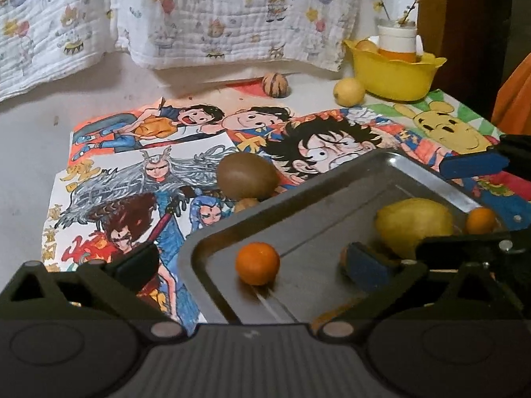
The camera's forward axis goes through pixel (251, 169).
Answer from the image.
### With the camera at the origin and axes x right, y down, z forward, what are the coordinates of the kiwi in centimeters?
(-0.5, 0.3, 29.1)

